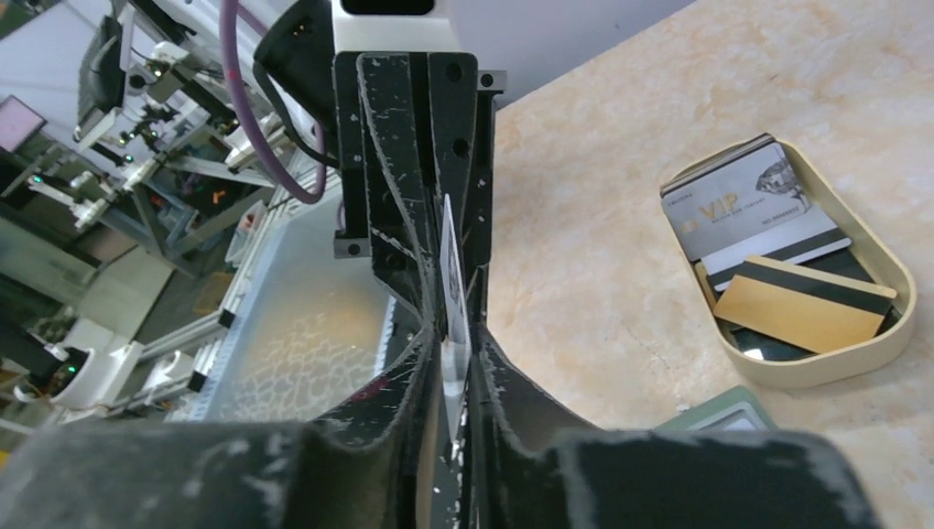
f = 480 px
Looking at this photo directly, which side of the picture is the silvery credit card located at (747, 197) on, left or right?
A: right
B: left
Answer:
A
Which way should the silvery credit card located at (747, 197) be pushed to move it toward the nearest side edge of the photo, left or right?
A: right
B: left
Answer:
A
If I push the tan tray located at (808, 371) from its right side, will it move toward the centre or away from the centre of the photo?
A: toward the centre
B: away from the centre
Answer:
A
